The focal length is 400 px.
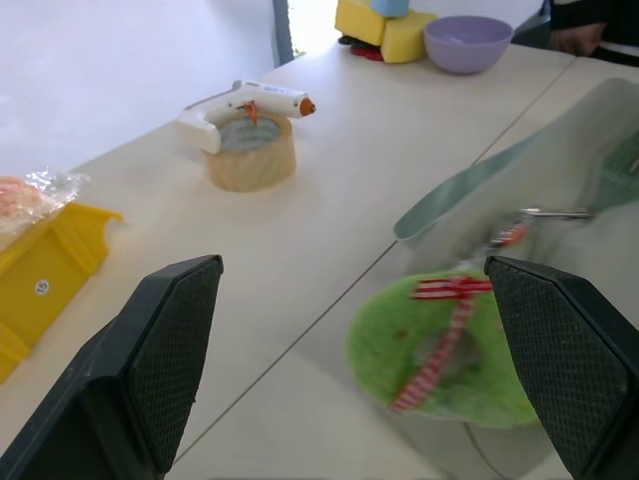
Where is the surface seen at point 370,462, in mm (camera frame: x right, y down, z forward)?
(31, 136, 242)

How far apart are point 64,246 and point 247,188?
0.612ft

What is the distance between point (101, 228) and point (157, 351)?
0.37 meters

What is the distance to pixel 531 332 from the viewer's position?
82 millimetres

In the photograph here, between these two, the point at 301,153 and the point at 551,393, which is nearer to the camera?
the point at 551,393

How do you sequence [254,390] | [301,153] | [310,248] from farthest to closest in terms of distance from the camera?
[301,153] → [310,248] → [254,390]

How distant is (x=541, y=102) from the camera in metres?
0.56

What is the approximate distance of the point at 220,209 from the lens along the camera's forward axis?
0.43 m

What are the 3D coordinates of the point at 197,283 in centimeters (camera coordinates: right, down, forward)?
(-2.6, 0.9, 8.3)

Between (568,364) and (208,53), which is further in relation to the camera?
(208,53)

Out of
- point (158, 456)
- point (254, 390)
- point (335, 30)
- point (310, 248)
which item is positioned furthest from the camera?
point (335, 30)

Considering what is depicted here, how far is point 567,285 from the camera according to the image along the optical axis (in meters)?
0.07

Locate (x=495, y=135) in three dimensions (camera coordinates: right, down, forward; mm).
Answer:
(221, -135, 495)

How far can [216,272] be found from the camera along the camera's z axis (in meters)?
0.10

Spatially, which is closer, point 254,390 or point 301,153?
point 254,390

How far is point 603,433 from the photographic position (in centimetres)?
6.2

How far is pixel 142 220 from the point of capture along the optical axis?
0.43 meters

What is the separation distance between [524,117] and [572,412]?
54.7cm

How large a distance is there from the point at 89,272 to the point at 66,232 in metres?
0.05

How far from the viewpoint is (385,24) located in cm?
64.6

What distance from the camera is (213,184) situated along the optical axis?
0.46 metres

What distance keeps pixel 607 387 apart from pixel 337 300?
278 mm

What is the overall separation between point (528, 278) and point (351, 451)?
0.21m
